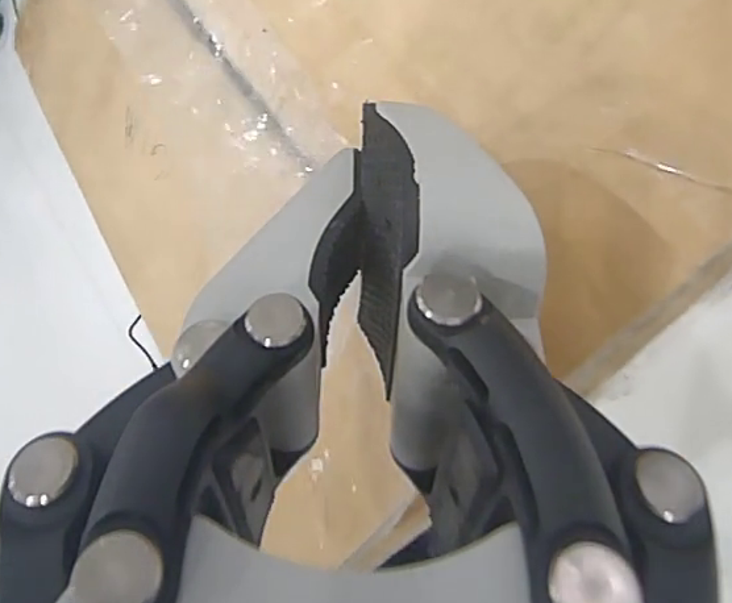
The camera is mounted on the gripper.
The spot at pixel (117, 177) or the spot at pixel (402, 383): which one is farther away from the camera? Use a full sentence. -> Between the spot at pixel (117, 177) and the spot at pixel (402, 383), the one lying at greater depth is the spot at pixel (117, 177).
How far is the spot at pixel (474, 250) away from the spot at pixel (504, 25)? Use a full sentence. -> In the real scene, the spot at pixel (474, 250) and the spot at pixel (504, 25) are separated by 2.6 inches, point to point.
Which is nearest the camera out of the spot at pixel (522, 348) and the spot at pixel (504, 25)? Use a full sentence. -> In the depth comparison of the spot at pixel (522, 348) and the spot at pixel (504, 25), the closer one is the spot at pixel (522, 348).
Compute the depth of the spot at pixel (519, 213) in camera coordinates. Use a full sentence. -> The spot at pixel (519, 213) lies at roughly 3.9 inches from the camera.
Determine whether the spot at pixel (159, 469) or the spot at pixel (474, 250) is closer to the camera. Use a full sentence. -> Looking at the spot at pixel (159, 469) and the spot at pixel (474, 250), what sits nearer the lens is the spot at pixel (159, 469).
Let me check the distance from the spot at pixel (159, 469) to the spot at pixel (519, 213). Use a full sentence. -> Between the spot at pixel (159, 469) and the spot at pixel (519, 213), the distance is 2.4 inches.
